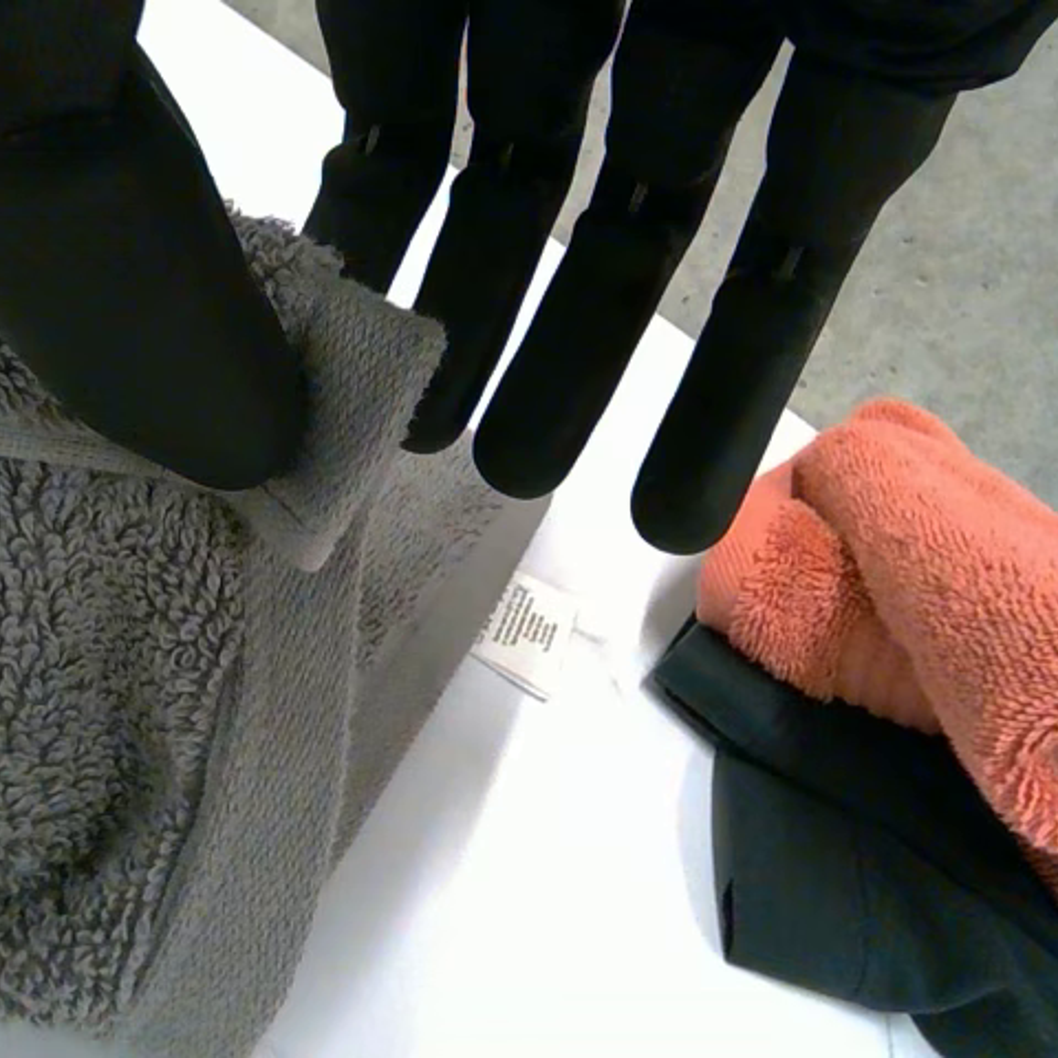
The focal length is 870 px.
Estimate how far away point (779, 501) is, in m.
0.256
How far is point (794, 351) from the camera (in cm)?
11.5
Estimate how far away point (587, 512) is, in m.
0.325
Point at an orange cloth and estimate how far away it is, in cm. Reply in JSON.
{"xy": [887, 574], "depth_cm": 20.6}
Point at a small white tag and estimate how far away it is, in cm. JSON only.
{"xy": [523, 640], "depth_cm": 25.1}
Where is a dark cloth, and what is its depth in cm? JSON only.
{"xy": [876, 891], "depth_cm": 21.2}
